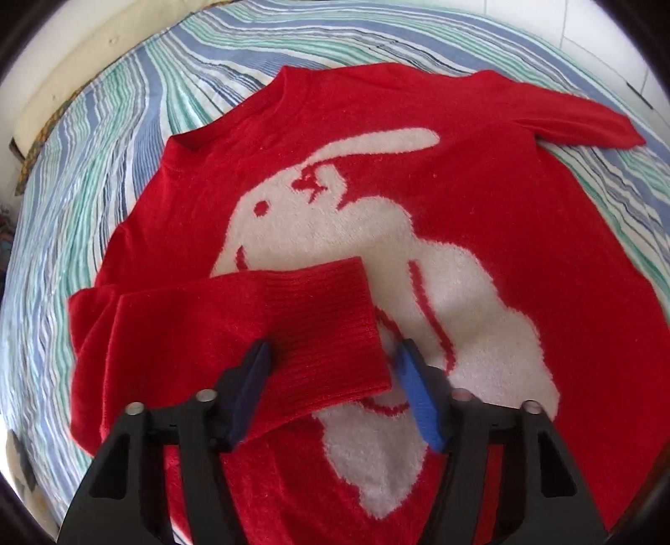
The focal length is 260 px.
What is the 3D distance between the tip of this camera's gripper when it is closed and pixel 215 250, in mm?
85

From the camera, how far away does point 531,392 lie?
0.267 feet

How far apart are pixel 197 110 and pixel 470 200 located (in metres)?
0.298

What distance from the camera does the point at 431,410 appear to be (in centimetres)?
6.8

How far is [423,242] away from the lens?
0.118 metres

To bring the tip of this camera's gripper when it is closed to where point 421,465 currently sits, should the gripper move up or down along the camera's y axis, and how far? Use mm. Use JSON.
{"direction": "down", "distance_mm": 44}

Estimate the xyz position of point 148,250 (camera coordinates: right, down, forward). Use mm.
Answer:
(-134, -20, 153)

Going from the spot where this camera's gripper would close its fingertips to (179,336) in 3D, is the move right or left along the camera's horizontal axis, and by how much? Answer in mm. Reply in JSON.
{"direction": "left", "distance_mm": 80}

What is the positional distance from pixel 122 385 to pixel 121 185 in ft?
0.770

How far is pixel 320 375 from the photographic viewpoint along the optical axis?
99mm

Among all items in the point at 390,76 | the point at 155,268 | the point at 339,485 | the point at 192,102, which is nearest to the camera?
the point at 339,485

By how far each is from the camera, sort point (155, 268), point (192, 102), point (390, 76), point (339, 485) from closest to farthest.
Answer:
point (339, 485), point (155, 268), point (390, 76), point (192, 102)

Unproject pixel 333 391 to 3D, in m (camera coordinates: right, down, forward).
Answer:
(0.000, 0.045, 0.095)

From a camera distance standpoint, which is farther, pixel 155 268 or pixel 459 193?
pixel 155 268

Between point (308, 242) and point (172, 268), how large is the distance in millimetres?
92

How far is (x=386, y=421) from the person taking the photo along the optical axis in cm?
9.3

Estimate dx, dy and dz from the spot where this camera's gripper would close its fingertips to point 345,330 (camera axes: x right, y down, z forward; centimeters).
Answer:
(0.6, -1.3, -2.6)

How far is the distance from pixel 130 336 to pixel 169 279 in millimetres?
45

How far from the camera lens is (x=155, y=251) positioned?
0.496 feet

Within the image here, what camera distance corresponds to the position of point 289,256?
12.7 centimetres

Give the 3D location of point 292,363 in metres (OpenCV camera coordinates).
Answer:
(-0.017, 0.036, 0.103)

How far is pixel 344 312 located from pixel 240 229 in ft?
0.257

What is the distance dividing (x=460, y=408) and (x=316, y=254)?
3.58 inches

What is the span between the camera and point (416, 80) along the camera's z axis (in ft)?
0.539

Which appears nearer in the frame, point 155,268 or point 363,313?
point 363,313

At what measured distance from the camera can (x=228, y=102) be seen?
8.41 inches
